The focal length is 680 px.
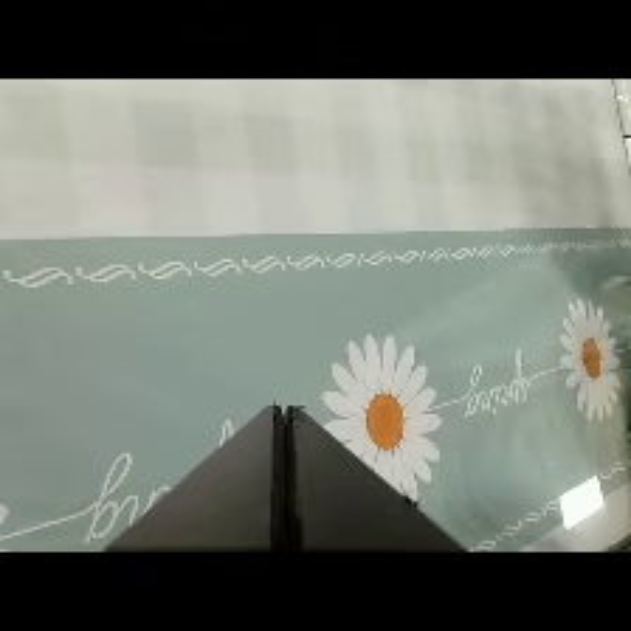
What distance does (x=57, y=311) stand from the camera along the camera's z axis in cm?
32.3

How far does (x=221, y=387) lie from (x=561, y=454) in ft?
1.216

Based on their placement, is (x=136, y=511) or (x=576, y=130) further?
(x=576, y=130)

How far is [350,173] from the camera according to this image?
1.546 feet

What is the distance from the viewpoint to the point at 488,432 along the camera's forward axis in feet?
1.769

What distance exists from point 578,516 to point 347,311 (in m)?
0.328

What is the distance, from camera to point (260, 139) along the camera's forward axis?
0.421 m

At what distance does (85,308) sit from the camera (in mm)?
333

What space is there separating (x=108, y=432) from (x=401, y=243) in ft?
0.862

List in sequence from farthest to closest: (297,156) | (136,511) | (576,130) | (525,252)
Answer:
(576,130), (525,252), (297,156), (136,511)

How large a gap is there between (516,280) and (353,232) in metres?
0.202

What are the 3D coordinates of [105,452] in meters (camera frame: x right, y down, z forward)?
(-0.092, 0.061, 0.329)

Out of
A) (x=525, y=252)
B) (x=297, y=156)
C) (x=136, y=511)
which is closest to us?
(x=136, y=511)

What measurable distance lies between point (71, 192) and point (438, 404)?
30.0 cm

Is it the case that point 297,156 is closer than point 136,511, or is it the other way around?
point 136,511

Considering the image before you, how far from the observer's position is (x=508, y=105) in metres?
0.620

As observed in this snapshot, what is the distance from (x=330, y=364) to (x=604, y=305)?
39.6 cm

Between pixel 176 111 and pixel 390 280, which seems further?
pixel 390 280

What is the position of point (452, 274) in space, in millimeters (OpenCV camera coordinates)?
(124, -41, 533)

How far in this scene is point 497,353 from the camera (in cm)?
56.0

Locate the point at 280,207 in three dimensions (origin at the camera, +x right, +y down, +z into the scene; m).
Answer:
(-0.009, -0.075, 0.425)

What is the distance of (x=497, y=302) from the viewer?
569mm

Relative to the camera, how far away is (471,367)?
1.755 ft
